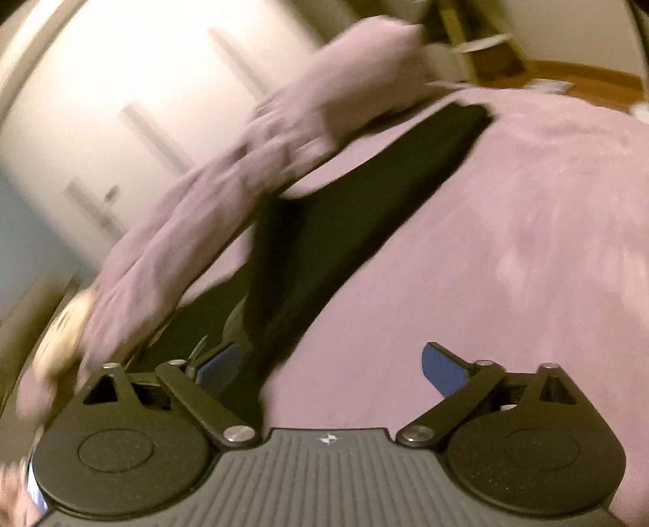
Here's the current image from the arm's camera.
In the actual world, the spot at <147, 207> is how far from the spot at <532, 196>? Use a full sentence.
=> The spot at <532, 196> lies at a distance from the spot at <147, 207> of about 237.7 centimetres.
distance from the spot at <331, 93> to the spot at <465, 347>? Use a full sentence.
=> The direct distance between the spot at <331, 93> and the spot at <465, 347> works out to 44.0 centimetres.
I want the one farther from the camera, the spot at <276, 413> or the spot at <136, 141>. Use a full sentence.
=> Between the spot at <136, 141> and the spot at <276, 413>, the one that lies farther from the camera is the spot at <136, 141>.
